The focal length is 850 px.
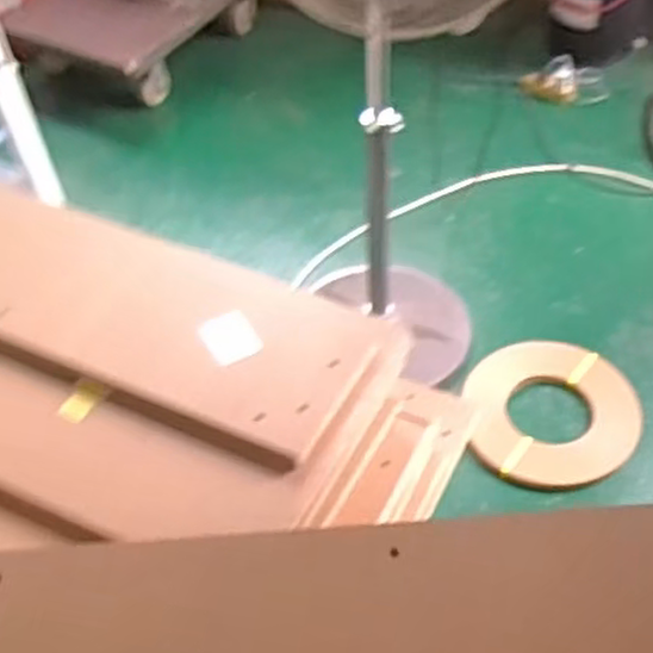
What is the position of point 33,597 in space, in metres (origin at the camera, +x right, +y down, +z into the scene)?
(-0.227, 0.213, 0.654)

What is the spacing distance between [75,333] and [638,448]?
1325mm

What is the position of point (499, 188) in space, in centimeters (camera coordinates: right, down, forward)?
(47.5, -36.1, 233.8)

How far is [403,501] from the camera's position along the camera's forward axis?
3.119 feet

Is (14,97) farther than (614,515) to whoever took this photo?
Yes

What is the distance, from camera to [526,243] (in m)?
2.202

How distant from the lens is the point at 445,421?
104.0cm

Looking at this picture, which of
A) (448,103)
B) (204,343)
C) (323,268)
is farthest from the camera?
(448,103)

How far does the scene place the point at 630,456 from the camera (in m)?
1.797

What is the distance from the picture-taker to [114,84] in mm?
2536

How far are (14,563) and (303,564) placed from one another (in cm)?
26.5

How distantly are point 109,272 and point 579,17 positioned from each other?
2066 mm

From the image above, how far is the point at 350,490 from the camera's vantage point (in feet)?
2.878

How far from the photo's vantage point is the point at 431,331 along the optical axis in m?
1.916

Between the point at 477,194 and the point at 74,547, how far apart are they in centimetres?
182.4

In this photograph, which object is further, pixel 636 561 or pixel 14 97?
pixel 14 97

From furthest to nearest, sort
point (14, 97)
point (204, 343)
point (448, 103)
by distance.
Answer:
point (448, 103), point (14, 97), point (204, 343)

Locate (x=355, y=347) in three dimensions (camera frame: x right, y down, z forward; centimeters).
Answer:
(3.3, 2.5, 89.2)

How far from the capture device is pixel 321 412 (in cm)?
83.6

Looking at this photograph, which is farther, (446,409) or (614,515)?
(446,409)

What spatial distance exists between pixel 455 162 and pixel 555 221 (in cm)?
32.1

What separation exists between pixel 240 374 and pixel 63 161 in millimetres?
1677

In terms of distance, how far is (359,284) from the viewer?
2065mm
